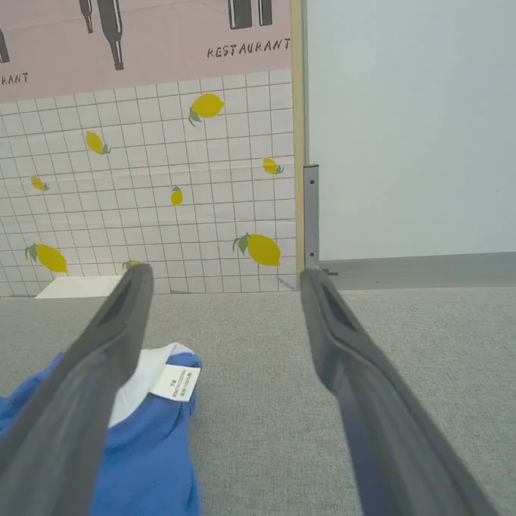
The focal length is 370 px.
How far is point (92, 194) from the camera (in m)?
0.953
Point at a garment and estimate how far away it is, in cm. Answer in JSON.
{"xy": [147, 484], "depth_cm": 18.9}
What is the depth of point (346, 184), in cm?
100.4
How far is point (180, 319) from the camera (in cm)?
41.1
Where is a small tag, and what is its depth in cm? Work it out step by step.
Pixel: (173, 386)
Edges: (160, 375), (194, 387)
Size in pixels = √((194 − 160)² + (387 − 375)²) = 36 px
Real size ≈ 2.3 cm
Distance from the camera = focal length × real size / size in pixels = 370 × 2.3 / 36 = 23.6 cm
